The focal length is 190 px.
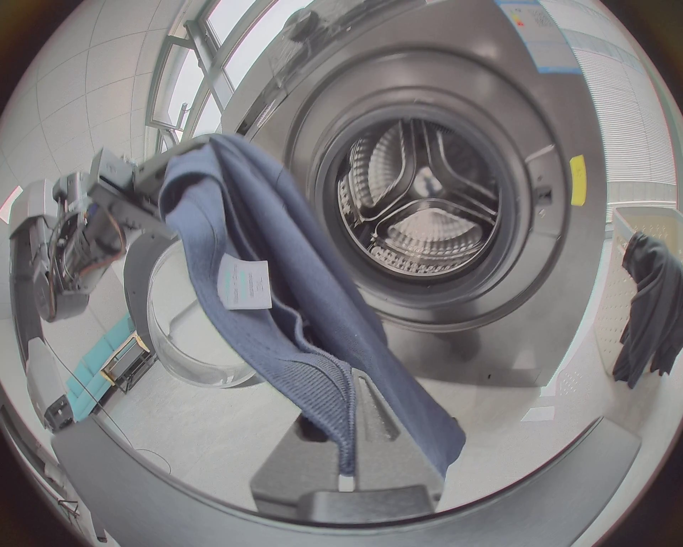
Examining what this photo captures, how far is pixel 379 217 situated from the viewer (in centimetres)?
59.0

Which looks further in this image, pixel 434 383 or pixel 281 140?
pixel 434 383

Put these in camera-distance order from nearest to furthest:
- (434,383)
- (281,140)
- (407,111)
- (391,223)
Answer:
1. (407,111)
2. (281,140)
3. (434,383)
4. (391,223)

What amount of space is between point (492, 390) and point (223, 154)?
0.662 metres

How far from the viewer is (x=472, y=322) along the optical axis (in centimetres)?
28.2

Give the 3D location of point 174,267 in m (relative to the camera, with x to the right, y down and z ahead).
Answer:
(-0.309, -0.010, 0.267)

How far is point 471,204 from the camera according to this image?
41.2cm

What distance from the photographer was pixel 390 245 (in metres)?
0.621

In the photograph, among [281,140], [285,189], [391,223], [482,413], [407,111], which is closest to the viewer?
[285,189]

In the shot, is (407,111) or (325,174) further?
(325,174)

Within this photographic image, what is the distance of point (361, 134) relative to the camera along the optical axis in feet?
0.715

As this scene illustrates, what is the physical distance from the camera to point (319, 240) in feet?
0.467

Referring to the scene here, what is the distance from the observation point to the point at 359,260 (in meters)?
0.396

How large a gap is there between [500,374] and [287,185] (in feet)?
1.741

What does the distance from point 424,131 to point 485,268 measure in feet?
1.227

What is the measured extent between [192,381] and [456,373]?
0.581 meters

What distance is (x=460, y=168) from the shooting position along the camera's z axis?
372mm

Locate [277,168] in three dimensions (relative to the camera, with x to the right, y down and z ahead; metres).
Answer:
(-0.053, -0.085, 0.133)

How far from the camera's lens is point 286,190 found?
0.135 m

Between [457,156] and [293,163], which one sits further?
[457,156]

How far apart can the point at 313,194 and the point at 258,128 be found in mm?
172

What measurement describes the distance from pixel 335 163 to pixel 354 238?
179 millimetres

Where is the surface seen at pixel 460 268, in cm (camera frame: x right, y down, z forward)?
(22.1, -0.8, 31.3)
